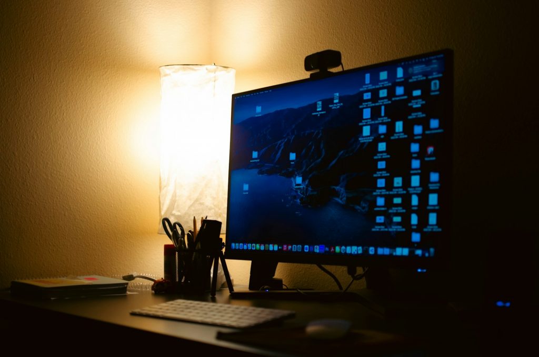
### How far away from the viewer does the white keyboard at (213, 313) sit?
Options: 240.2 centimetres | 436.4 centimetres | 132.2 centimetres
132.2 centimetres

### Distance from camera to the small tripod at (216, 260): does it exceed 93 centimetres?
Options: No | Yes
Yes

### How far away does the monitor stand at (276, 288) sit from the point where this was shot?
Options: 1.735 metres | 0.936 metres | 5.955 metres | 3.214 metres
1.735 metres

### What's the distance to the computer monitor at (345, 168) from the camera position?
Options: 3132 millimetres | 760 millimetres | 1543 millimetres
1543 millimetres

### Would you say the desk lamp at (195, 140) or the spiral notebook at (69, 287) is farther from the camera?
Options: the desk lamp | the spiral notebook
the desk lamp

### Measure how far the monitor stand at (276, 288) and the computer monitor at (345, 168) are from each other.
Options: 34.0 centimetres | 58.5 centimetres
34.0 centimetres

